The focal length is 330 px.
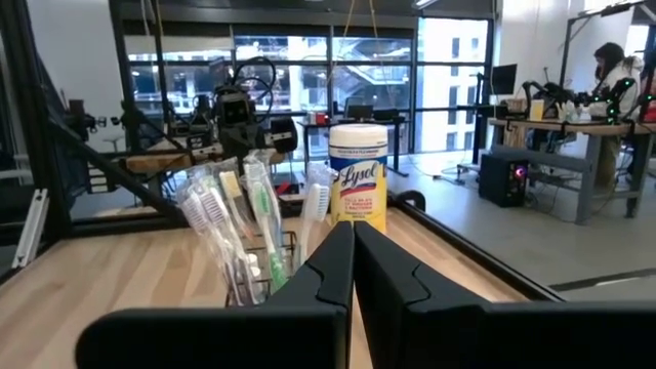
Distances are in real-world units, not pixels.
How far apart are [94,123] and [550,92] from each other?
12.506 ft

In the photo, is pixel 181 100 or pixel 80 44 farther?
pixel 181 100

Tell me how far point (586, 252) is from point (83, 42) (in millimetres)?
4554

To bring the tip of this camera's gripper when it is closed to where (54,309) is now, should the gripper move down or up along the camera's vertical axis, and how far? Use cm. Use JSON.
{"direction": "down", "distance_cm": 15.0}

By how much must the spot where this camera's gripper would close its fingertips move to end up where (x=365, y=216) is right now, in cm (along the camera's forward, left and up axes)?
(48.8, -6.0, -4.5)

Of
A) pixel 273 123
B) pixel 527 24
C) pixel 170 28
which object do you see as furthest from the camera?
pixel 527 24

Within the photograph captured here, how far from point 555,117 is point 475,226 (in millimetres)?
1424

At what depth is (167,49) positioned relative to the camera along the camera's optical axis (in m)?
4.213

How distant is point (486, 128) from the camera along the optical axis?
4.369m

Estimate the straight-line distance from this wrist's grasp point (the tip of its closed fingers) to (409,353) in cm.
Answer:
5.2

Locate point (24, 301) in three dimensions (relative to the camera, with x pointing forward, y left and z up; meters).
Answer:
(0.452, 0.411, -0.165)

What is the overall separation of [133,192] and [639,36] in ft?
13.774

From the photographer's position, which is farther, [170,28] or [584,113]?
[170,28]

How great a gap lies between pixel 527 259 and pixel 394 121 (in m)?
2.811

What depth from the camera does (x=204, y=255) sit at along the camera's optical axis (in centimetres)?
58.2

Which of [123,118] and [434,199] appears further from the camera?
[434,199]

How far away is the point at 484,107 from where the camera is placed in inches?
158.79

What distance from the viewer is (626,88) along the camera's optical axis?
266.6 cm

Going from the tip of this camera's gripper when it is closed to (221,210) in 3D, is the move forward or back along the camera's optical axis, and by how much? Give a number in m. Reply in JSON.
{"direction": "forward", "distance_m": 0.172}

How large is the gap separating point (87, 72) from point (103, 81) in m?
0.148

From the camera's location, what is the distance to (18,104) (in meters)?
0.592

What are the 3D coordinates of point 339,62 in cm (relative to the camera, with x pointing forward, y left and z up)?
(473.1, -20.0, 168.9)

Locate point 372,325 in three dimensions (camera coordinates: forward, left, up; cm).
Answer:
(8.2, -1.2, -3.6)

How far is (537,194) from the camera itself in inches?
129.88

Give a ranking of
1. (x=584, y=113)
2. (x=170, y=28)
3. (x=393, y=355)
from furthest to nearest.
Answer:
(x=170, y=28) > (x=584, y=113) > (x=393, y=355)

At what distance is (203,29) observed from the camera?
13.955 ft

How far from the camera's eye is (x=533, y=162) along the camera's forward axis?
3139 millimetres
